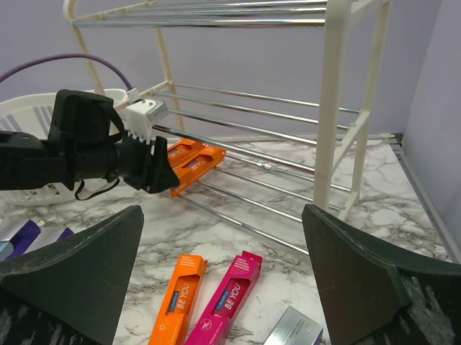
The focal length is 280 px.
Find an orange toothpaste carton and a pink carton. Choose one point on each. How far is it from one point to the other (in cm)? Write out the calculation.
Orange toothpaste carton: pixel (184, 149), depth ≈ 68.0 cm
Pink carton: pixel (212, 330), depth ≈ 35.6 cm
Gap across the image ≈ 27.3 cm
Depth gap = 68.0 − 35.6 = 32.4 cm
Straight-line distance = √(gap across the image² + depth gap²) = √(27.3² + 32.4²) = 42.4 cm
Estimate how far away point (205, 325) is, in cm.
36.2
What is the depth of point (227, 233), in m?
0.527
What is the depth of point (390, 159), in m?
0.646
